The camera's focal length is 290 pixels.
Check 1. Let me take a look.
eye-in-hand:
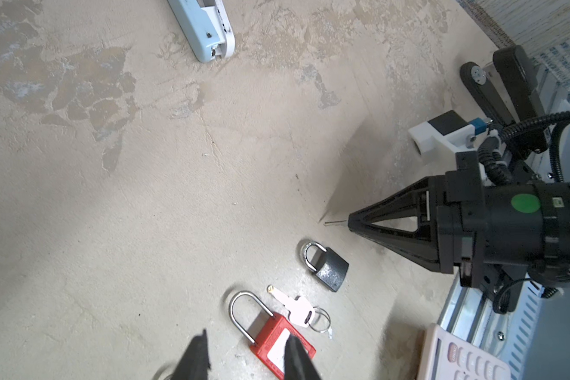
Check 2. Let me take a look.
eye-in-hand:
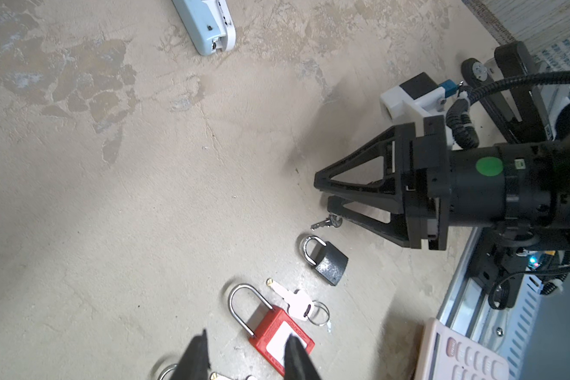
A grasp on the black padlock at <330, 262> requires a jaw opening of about 31mm.
